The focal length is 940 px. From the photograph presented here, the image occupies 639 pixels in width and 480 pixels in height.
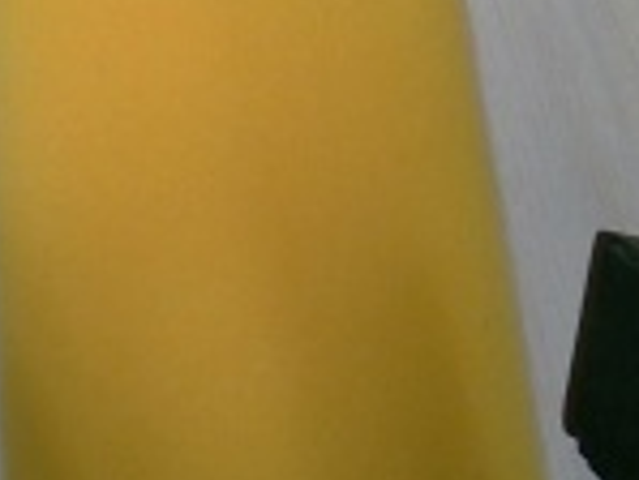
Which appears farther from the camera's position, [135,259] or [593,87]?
[593,87]

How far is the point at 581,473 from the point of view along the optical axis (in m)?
0.165

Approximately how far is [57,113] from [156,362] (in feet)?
0.117

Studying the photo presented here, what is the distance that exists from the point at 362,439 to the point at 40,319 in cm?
4.4

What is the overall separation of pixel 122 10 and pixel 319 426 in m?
0.062

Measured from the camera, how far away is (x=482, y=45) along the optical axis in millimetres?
175

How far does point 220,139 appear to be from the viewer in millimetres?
125

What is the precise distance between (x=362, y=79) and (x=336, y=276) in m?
0.028

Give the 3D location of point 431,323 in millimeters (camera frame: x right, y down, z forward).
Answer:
(14, 11, 128)

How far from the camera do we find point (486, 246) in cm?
13.2

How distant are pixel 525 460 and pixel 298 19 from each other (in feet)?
0.215

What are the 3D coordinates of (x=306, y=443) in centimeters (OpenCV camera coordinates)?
(-0.2, 2.6, 12.2)

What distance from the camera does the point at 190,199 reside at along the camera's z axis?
12.3 cm

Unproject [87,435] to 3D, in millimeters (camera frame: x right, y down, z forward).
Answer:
(-29, 25, 116)

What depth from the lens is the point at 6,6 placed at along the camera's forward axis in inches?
4.82

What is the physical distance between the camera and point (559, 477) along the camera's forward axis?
0.164 metres

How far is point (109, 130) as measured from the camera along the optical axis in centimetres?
12.2

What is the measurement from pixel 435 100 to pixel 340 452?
49 millimetres

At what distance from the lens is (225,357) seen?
0.398 feet
